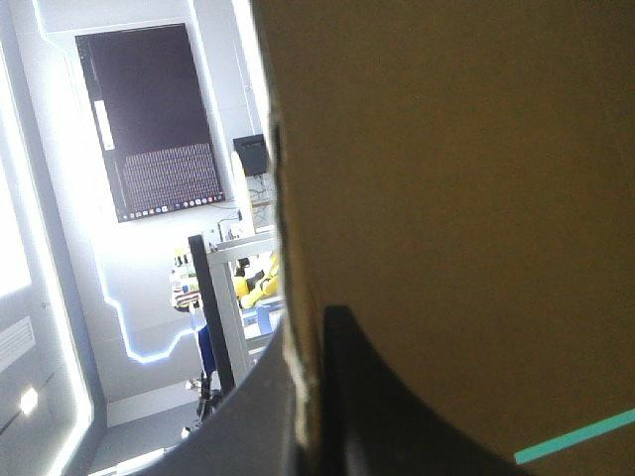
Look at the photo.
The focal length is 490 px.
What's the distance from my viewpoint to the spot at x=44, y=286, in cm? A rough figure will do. The spot at x=44, y=286 sits about 462 cm away.
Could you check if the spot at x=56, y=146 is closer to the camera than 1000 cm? Yes
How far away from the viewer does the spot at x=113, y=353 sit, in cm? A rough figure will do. Maybe 513 cm.
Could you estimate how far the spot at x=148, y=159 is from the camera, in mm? I'd say 5152 mm.
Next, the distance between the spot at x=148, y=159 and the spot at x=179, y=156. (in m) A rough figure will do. Approximately 0.31 m.
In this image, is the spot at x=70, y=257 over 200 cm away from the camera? Yes
